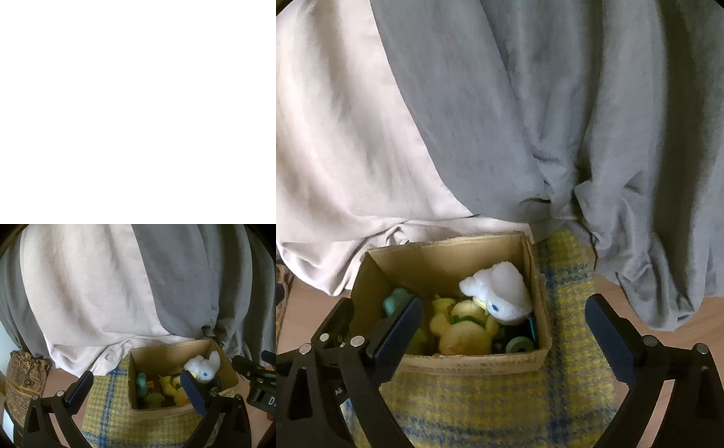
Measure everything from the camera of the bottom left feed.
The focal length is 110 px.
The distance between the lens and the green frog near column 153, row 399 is 236 millimetres.
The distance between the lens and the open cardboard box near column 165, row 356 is 270 millimetres.
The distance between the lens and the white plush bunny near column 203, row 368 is 219 millimetres.
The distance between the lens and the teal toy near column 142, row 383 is 251 millimetres.
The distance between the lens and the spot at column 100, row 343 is 355 millimetres.
